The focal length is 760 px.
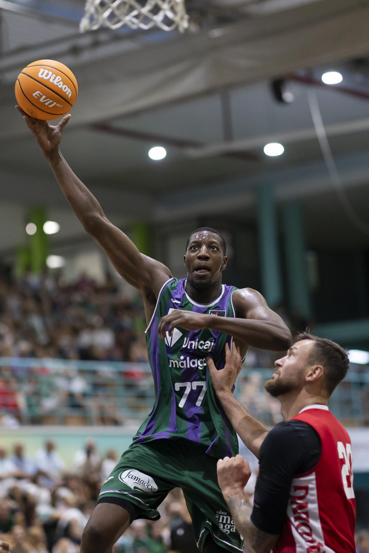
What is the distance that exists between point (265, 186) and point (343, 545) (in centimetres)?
1998

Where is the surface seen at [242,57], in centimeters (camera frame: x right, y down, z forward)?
(87, -328, 1138)

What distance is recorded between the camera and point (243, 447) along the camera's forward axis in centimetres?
1088

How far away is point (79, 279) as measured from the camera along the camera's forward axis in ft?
70.7

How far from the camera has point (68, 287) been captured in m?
20.2

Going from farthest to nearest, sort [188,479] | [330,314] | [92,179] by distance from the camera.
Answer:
[330,314] → [92,179] → [188,479]

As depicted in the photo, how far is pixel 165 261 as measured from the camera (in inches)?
992

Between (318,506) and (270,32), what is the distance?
915 cm

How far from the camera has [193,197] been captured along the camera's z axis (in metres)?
24.1

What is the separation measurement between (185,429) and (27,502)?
659 cm

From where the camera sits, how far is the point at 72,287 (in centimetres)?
2056

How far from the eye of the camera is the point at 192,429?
4262mm

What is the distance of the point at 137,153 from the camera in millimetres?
20922

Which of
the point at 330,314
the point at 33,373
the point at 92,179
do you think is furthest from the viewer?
the point at 330,314

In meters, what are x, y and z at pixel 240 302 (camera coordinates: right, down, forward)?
(0.32, 0.15, 4.42)

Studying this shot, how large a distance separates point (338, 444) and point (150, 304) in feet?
5.42

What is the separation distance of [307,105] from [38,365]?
30.0 ft

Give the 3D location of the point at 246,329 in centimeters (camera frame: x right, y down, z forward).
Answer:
(32, 27, 387)

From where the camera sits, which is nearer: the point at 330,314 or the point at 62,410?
the point at 62,410

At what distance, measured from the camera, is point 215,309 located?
443 centimetres

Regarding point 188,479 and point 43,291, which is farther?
point 43,291

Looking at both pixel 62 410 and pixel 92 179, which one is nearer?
pixel 62 410

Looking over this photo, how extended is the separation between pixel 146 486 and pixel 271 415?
1261 cm
